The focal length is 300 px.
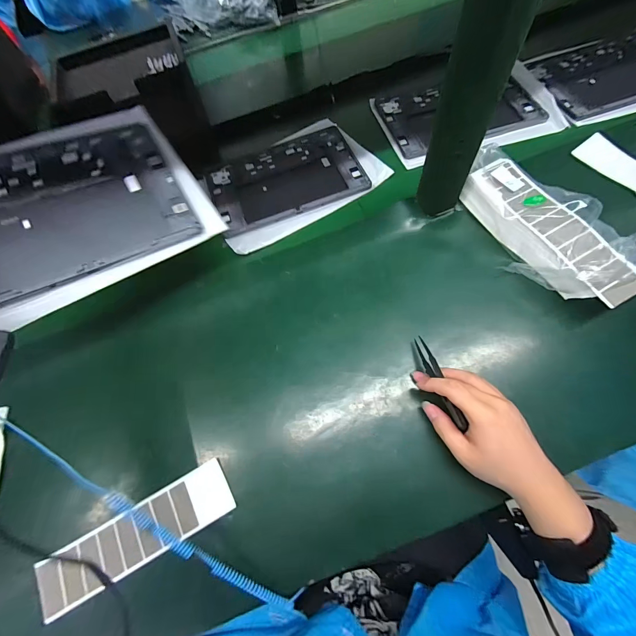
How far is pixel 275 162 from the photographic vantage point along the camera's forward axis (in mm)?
543

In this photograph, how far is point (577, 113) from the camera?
518mm

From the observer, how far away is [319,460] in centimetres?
34.7

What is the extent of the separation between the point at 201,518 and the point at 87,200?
0.384 metres

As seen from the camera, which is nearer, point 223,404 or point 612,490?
point 223,404

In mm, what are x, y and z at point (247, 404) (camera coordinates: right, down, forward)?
(-88, 107, 376)

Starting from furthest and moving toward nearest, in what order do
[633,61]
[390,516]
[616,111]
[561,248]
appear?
[633,61] > [616,111] > [561,248] > [390,516]

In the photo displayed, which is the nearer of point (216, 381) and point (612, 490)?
point (216, 381)

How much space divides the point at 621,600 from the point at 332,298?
385mm

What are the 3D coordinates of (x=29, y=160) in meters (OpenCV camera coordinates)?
(-0.328, -0.179, 0.346)

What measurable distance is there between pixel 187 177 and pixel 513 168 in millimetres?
437

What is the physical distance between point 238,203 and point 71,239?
24.1cm

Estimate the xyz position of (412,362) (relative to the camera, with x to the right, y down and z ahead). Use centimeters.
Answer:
(11.8, 5.5, 37.9)

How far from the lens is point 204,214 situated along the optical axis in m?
0.382

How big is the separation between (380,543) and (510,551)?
136 mm

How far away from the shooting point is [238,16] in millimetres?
719

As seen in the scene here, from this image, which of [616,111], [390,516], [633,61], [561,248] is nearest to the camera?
[390,516]

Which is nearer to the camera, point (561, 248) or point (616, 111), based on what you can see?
point (561, 248)

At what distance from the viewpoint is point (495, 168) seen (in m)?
0.411

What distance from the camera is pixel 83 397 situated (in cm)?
39.8

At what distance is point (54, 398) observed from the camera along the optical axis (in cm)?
39.6

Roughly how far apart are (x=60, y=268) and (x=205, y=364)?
0.610 feet

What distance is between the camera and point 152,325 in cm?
41.9
